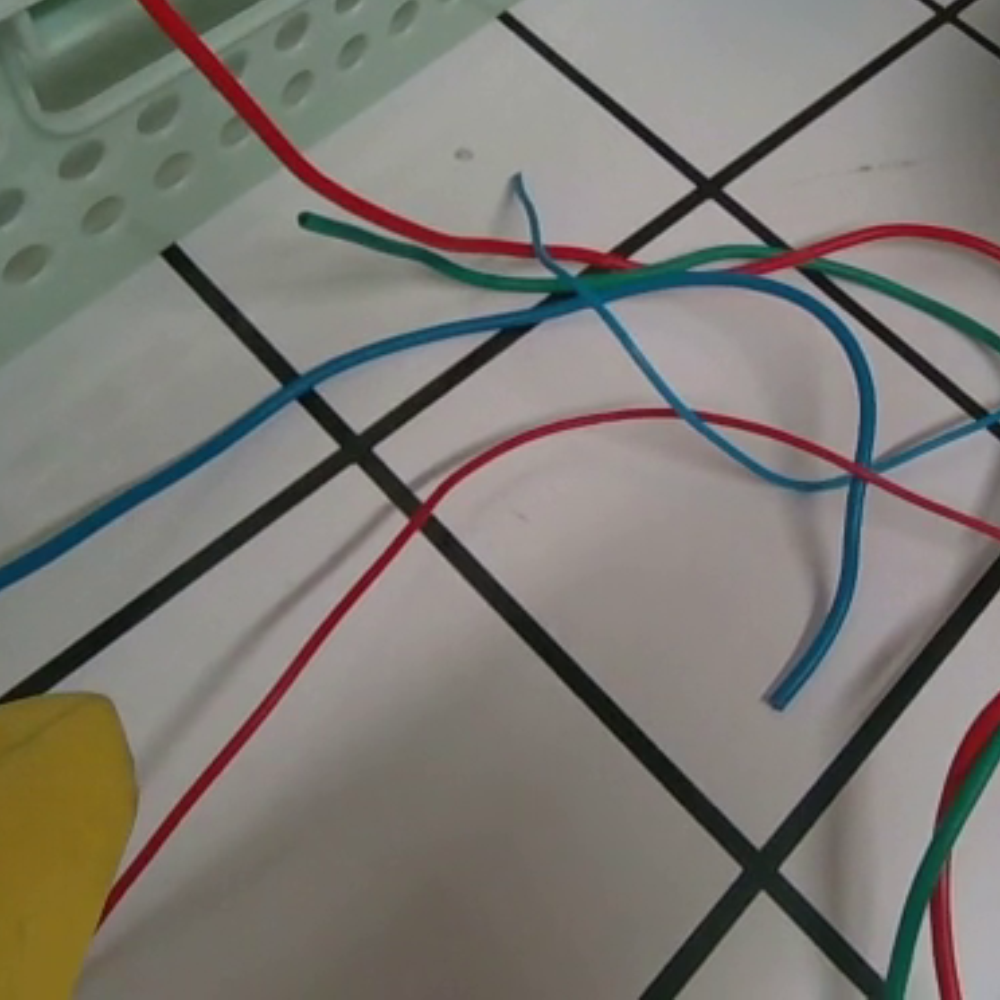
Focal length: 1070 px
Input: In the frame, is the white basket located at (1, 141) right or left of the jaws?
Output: Left.
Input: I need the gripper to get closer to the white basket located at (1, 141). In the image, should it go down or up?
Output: Up.
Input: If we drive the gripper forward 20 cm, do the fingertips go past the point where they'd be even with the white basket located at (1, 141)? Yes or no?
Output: Yes.
